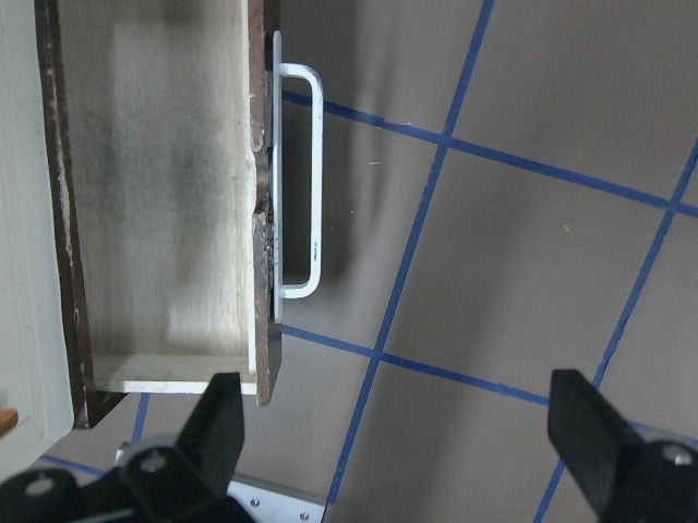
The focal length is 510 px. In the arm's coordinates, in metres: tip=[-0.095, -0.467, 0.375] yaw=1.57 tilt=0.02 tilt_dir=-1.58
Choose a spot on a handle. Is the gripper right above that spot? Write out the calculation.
Handle: at (281, 70)
Going straight down, the gripper lands at: (386, 223)
Offset right in the image ≈ -0.070 m
Offset up in the image ≈ 0.126 m
Image right, in the arm's axes = (cos(yaw), sin(yaw)) = (cos(1.57), sin(1.57)) = (0.001, 1.000)
Image up, in the arm's axes = (-sin(yaw), cos(yaw)) = (-1.000, 0.001)
Move = offset right × image right + offset up × image up = -0.070 × (0.001, 1.000) + 0.126 × (-1.000, 0.001) = (-0.126, -0.070) m
Goal = tip + move = (-0.095, -0.467) + (-0.126, -0.070) = (-0.221, -0.537) m
Length of the move = √((-0.126)² + (-0.070)²) = 0.144 m
Lined up (within 0.02 m)? 0.144 ≥ 0.02, so no
